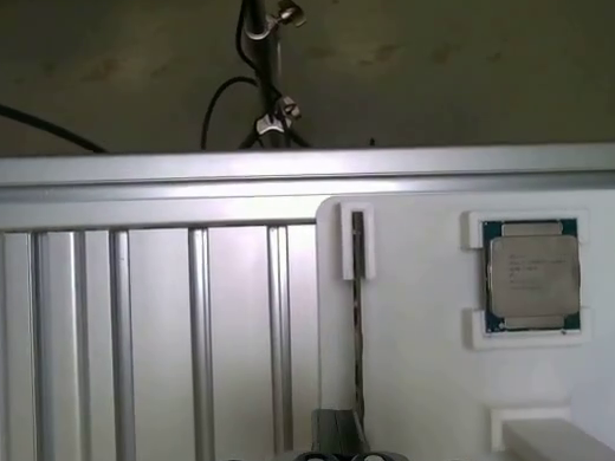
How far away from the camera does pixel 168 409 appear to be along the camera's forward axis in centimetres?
22.7

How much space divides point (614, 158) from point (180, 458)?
0.269 meters

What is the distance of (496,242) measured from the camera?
217mm

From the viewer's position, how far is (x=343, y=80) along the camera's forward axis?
1.133 m

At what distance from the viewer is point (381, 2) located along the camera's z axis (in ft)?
3.797

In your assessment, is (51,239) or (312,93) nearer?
(51,239)

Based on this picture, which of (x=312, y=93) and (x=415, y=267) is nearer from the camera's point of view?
(x=415, y=267)

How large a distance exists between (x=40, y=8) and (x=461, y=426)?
4.302 feet

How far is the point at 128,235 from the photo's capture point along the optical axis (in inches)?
9.14

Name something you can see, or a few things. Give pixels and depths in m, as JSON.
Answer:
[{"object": "white holder", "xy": [421, 364], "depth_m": 0.224}, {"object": "ram", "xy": [356, 317], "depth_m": 0.205}, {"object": "silver processor chip", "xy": [531, 277], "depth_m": 0.216}]

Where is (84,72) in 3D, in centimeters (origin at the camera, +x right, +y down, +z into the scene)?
(-53.1, -37.6, 111.0)

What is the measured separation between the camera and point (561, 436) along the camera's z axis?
200 mm

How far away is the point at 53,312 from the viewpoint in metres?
0.227

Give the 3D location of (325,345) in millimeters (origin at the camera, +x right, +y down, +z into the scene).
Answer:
(9, 56, 226)

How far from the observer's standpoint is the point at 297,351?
0.230 meters

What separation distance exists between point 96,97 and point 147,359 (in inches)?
41.11

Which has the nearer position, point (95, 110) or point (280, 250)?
point (280, 250)

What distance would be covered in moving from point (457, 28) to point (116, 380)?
118.3 centimetres
